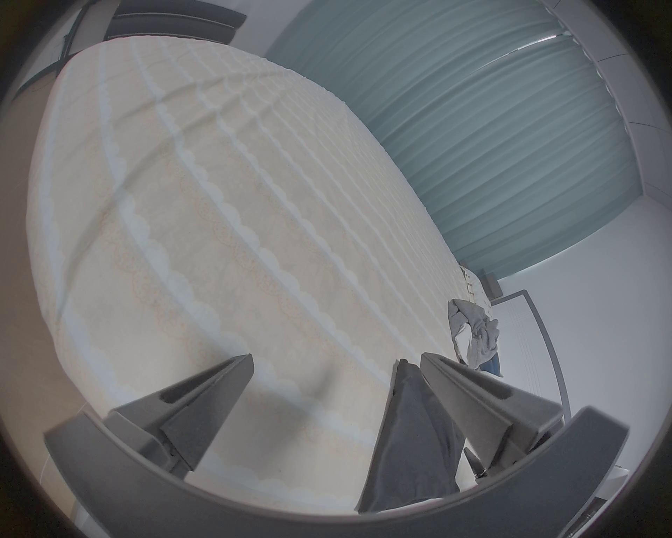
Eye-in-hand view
1. I'd like the distance from the camera to point (431,339).
35.4 cm
2. What's the depth to point (194,285)?
11.2 cm
3. How far from the camera would you say point (314,296) is?
18.8 cm
4. Point (410,163) and point (391,396): which one is nearer to the camera?
point (391,396)
5. How far off is point (280,184) from whoever took this picture?
21.9 cm
6. Estimate the camera's range to point (215,205).
14.6 cm
